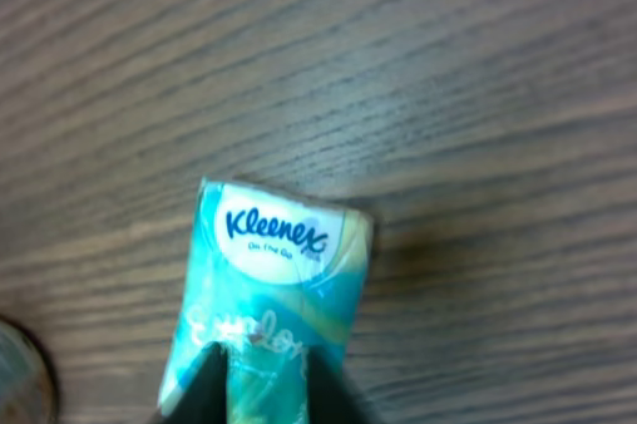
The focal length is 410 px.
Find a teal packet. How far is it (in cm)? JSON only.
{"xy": [277, 262], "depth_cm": 11.2}
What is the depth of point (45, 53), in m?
0.158
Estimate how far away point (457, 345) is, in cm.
13.0
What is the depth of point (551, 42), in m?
0.121
